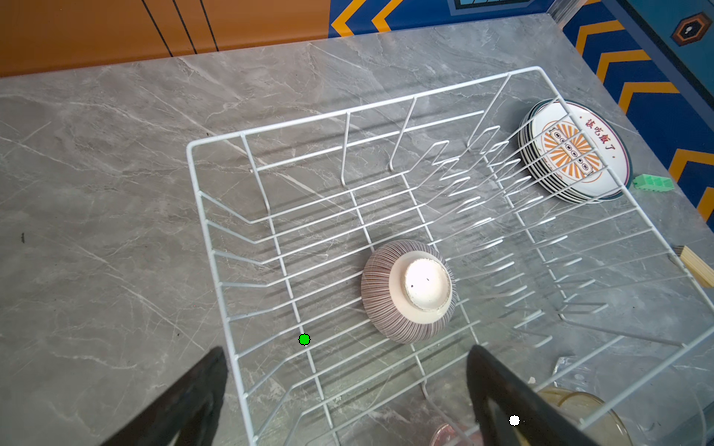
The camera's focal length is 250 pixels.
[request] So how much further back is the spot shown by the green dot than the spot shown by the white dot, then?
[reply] 216 millimetres
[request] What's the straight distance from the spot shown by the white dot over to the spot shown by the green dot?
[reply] 250 millimetres
